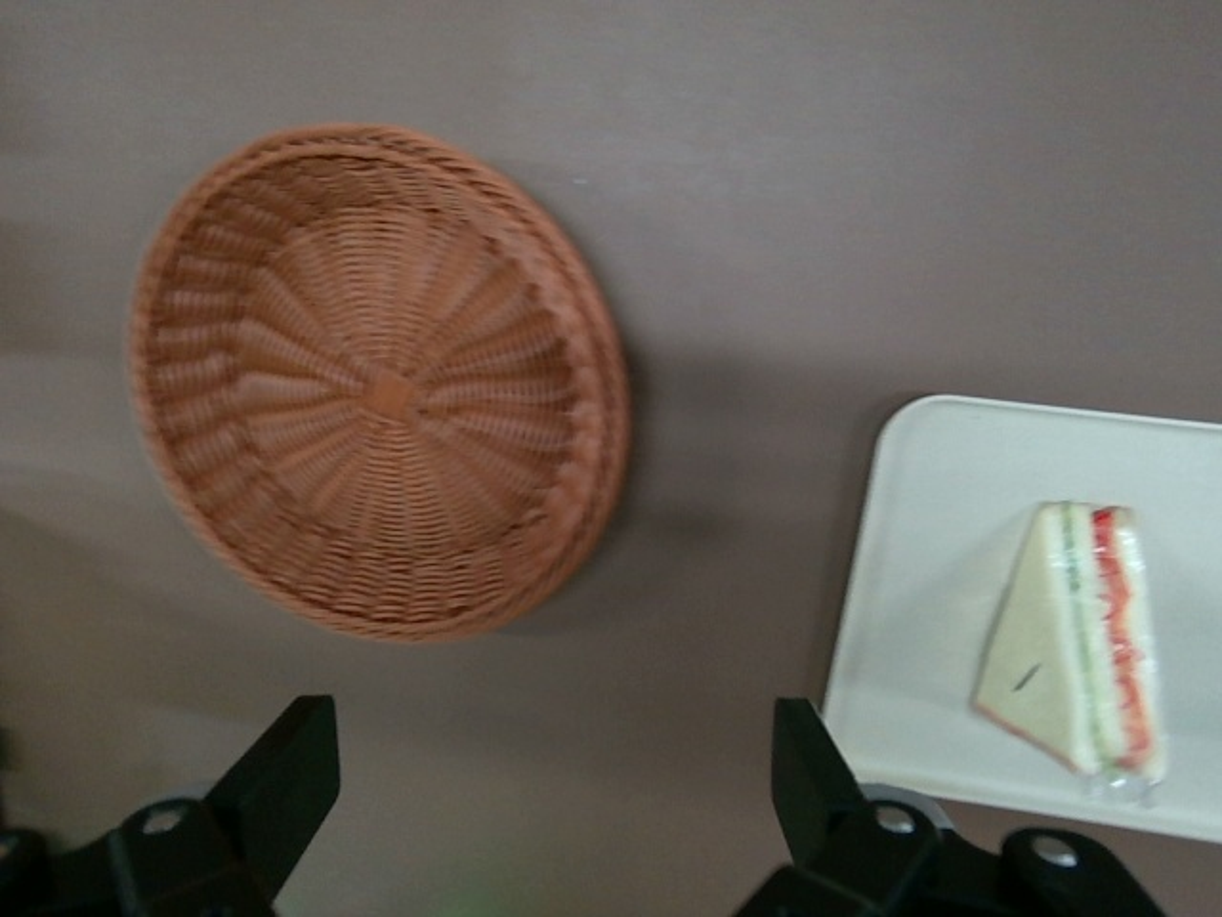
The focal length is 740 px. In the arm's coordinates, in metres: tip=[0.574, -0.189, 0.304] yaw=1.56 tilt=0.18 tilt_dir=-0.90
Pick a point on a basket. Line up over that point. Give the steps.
Basket: at (382, 381)
Going straight down, the gripper lands at: (662, 420)
Error right in the picture ≈ -0.168 m
Error up in the picture ≈ 0.023 m
Picture right, in the arm's axes = (cos(yaw), sin(yaw)) = (cos(1.56), sin(1.56)) = (0.011, 1.000)
Picture up, in the arm's axes = (-sin(yaw), cos(yaw)) = (-1.000, 0.011)
Move = error right × picture right + error up × picture up = -0.168 × (0.011, 1.000) + 0.023 × (-1.000, 0.011) = (-0.025, -0.168) m
Target = tip + move = (0.574, -0.189) + (-0.025, -0.168) = (0.549, -0.357) m
Distance to move = √((-0.025)² + (-0.168)²) = 0.170 m
Lined up before the move (within 0.02 m)? 0.170 ≥ 0.02, so no
